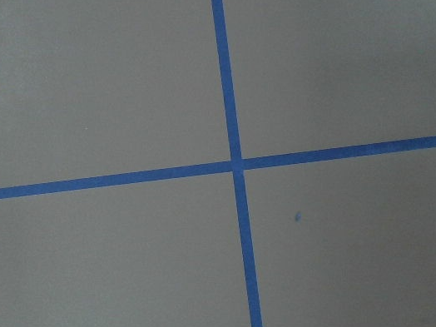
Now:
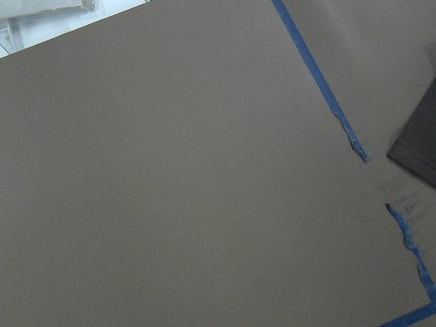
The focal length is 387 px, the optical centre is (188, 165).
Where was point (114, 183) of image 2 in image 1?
out of view
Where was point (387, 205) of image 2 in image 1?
out of view
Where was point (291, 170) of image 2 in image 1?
out of view
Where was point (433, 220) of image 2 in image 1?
out of view
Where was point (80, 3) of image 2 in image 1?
out of view
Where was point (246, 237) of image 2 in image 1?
out of view
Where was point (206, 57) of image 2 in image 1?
out of view
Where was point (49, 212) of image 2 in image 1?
out of view
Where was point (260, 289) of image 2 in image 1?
out of view
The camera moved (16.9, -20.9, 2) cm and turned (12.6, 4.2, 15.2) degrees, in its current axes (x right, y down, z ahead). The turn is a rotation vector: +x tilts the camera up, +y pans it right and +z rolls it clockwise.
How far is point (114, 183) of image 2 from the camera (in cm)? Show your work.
Match in image 1: out of view, so can't triangulate
Depth by eye ≈ 39.1 cm
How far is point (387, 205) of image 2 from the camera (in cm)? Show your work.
Match in image 1: out of view, so can't triangulate
Depth by eye ≈ 37.4 cm
